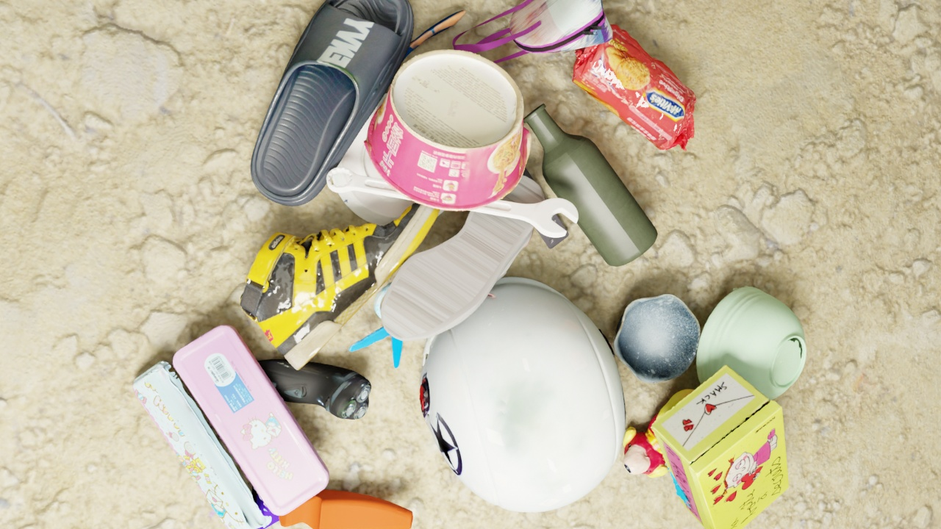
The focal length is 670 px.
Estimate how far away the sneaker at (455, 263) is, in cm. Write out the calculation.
Edges: (381, 320), (544, 197)
Actual span parallel to the image plane ≈ 22.8 cm
Apparent span = √((544 − 381)² + (320 − 197)²) = 204 px
Distance = focal length × actual span / apparent span = 670 × 22.8 / 204 = 74.9 cm
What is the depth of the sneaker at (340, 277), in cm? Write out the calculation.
Edges: (436, 210), (287, 362)
Actual span parallel to the image plane ≈ 23.4 cm
Apparent span = √((436 − 287)² + (362 − 210)²) = 213 px
Distance = focal length × actual span / apparent span = 670 × 23.4 / 213 = 73.6 cm
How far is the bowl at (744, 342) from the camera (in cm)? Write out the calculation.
Edges: (759, 289), (759, 391)
Actual span parallel to the image plane ≈ 12.5 cm
Apparent span = 391 − 289 = 102 px
Distance = focal length × actual span / apparent span = 670 × 12.5 / 102 = 82.1 cm
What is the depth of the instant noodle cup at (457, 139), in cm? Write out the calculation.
Edges: (365, 142), (529, 142)
Actual span parallel to the image plane ≈ 17.3 cm
Apparent span = 529 − 365 = 164 px
Distance = focal length × actual span / apparent span = 670 × 17.3 / 164 = 70.7 cm
